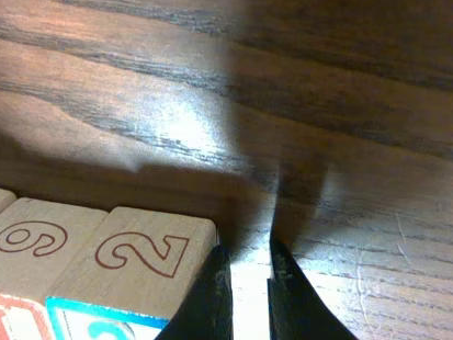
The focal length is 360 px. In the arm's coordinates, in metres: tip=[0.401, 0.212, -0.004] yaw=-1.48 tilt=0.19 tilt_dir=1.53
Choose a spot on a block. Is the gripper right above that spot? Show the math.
Block: at (122, 286)
Where the gripper would land: (238, 260)
Error right in the picture: about -0.020 m
Error up in the picture: about 0.011 m, ignoring height (the point only appears below the landing spot because of the viewpoint)
Picture right, in the arm's axes = (cos(yaw), sin(yaw)) = (cos(-1.48), sin(-1.48)) = (0.091, -0.996)
Picture up, in the arm's axes = (-sin(yaw), cos(yaw)) = (0.996, 0.091)
Move = error right * picture right + error up * picture up = -0.020 * (0.091, -0.996) + 0.011 * (0.996, 0.091) = (0.009, 0.021) m
Target = tip + move = (0.401, 0.212) + (0.009, 0.021) = (0.410, 0.233) m
Distance to move = sqrt(0.009^2 + 0.021^2) = 0.023 m
Lined up (within 0.02 m)? 0.023 >= 0.02, so no
